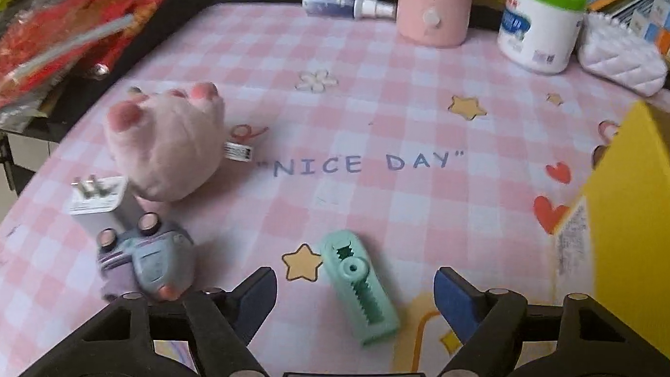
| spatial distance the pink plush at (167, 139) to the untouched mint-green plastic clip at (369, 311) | 0.155 metres |
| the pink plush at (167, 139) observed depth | 0.199 metres |
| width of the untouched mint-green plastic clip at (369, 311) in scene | 0.023 metres |
